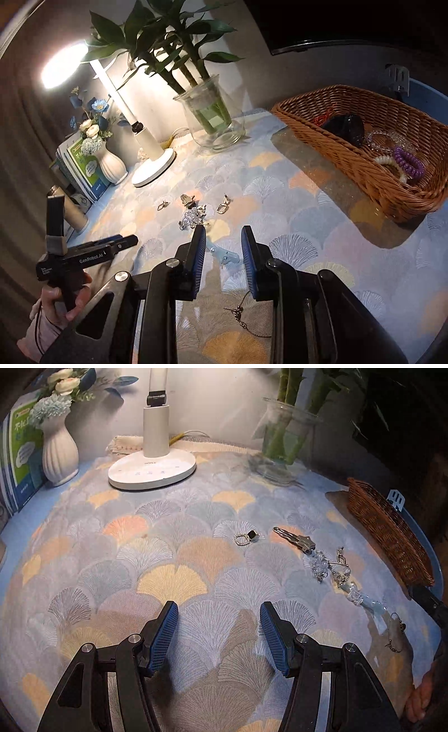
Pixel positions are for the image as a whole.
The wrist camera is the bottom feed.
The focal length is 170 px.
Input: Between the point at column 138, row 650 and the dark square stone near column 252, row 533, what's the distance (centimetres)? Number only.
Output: 15.4
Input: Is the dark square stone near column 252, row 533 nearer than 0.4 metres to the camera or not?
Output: Yes
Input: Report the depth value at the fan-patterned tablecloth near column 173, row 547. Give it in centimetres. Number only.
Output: 16.5
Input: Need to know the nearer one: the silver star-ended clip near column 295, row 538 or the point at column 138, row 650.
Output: point at column 138, row 650
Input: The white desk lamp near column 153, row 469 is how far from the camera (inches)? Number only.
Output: 9.2
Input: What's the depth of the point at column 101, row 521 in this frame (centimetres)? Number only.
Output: 17.3
